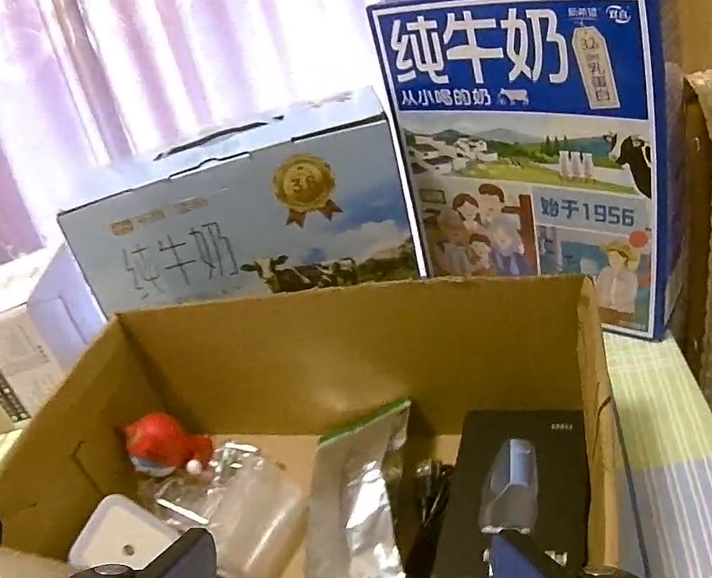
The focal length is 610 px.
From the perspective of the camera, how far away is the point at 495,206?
1.601 ft

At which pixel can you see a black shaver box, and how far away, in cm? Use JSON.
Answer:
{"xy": [519, 491], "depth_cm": 31.6}

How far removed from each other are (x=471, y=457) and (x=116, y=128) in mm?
1307

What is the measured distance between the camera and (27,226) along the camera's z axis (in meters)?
1.528

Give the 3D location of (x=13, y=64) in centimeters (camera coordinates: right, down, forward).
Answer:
(-83.7, -59.5, 130.2)

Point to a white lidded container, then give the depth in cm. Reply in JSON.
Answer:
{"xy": [119, 535], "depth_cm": 35.0}

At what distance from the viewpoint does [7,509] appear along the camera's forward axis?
307 mm

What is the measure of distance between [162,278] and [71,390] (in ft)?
0.456

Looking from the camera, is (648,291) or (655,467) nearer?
(655,467)

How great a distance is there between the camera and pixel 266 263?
1.609ft

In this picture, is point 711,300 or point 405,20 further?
point 711,300

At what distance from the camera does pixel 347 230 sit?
480 millimetres

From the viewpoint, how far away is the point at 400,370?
0.402 metres

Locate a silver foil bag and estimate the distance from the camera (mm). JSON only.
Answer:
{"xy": [367, 506], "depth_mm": 319}

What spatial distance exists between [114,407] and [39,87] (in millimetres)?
1258

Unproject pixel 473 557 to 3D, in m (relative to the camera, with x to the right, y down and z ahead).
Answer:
(0.060, 0.135, 0.288)

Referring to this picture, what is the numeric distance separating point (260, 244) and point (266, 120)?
0.360ft

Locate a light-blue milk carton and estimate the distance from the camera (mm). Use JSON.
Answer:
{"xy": [231, 226], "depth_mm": 473}

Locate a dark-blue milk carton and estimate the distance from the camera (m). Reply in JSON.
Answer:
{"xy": [526, 154], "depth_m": 0.445}

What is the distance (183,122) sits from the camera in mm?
1395

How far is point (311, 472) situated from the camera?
425 millimetres

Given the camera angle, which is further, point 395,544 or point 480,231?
point 480,231

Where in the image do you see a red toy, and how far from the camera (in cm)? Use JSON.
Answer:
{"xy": [161, 437], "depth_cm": 39.9}
